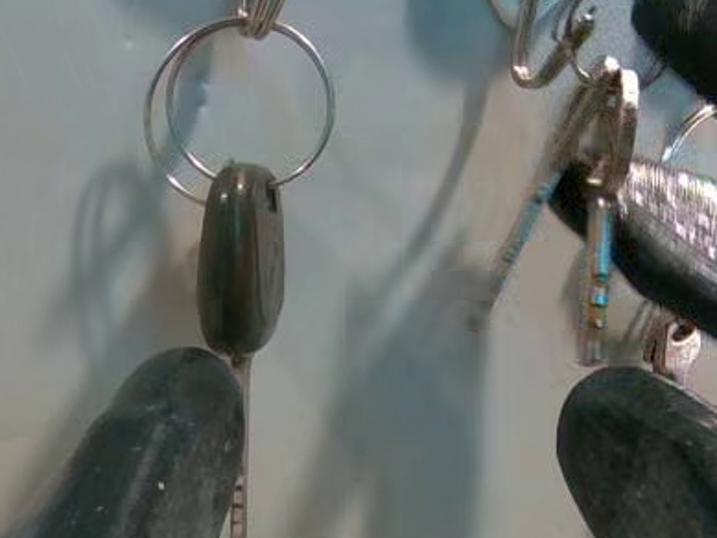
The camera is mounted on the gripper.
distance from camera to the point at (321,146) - 154 millimetres
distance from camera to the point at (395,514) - 187 millimetres
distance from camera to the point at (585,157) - 151 millimetres
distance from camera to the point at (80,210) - 139 millimetres
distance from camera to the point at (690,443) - 74 millimetres
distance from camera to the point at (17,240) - 137 millimetres
